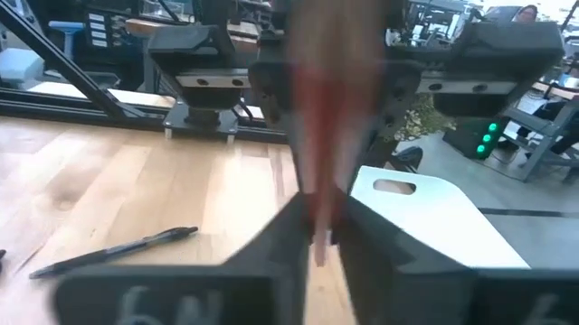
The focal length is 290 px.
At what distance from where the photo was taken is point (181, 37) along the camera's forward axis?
14.0 cm

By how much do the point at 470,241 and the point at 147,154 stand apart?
437 millimetres

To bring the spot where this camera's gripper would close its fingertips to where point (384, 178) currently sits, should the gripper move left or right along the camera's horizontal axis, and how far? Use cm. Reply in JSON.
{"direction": "right", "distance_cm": 10.5}

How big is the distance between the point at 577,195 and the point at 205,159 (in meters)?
3.323

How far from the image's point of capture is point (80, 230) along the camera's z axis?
29.6 cm

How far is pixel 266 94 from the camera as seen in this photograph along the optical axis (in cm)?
14.3

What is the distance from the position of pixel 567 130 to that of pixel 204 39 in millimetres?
3353

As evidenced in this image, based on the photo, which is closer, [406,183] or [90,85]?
[406,183]

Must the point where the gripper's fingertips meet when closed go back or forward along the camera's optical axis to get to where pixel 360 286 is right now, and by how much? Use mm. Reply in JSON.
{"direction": "back", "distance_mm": 29}

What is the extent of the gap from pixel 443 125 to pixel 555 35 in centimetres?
31.6

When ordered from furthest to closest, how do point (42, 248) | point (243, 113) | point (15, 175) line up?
point (243, 113) > point (15, 175) > point (42, 248)

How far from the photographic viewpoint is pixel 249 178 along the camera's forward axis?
436mm

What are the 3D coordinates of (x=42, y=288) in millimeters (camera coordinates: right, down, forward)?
(-202, 104, 238)

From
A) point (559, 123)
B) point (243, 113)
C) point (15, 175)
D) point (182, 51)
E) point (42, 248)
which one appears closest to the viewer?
point (182, 51)

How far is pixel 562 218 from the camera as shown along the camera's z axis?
2108 millimetres

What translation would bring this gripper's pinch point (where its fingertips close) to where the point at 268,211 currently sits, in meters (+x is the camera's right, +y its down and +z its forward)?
(-0.037, 0.046, 0.268)

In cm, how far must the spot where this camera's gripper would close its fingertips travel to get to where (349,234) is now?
2.3

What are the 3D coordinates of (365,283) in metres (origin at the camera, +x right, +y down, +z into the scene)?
(0.020, 0.032, 0.077)

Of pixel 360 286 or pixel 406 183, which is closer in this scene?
pixel 360 286

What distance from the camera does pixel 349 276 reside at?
3.49 inches

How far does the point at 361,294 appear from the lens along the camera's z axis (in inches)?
3.14

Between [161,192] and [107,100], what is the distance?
0.724 ft

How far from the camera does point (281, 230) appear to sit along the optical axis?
7.4cm

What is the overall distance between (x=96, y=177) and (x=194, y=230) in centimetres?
16.2

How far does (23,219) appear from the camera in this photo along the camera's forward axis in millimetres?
294

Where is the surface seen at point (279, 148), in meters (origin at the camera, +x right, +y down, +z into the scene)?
(-0.018, -0.024, 0.537)
